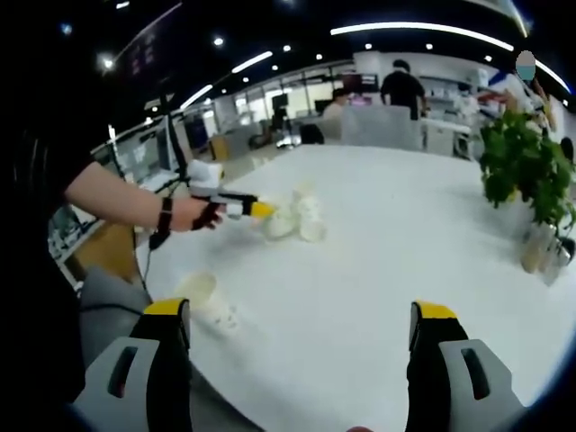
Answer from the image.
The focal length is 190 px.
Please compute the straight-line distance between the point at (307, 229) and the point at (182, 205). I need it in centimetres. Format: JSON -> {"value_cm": 26.3}
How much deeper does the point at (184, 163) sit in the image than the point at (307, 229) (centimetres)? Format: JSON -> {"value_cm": 34.9}
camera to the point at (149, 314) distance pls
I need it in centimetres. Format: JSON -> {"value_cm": 6.7}
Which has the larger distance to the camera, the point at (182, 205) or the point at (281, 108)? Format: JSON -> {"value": "point at (281, 108)"}
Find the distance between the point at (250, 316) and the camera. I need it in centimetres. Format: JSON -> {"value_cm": 27.7}
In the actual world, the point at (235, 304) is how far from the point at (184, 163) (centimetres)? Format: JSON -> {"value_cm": 74.1}
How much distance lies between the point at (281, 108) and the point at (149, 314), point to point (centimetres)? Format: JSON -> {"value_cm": 521.4}
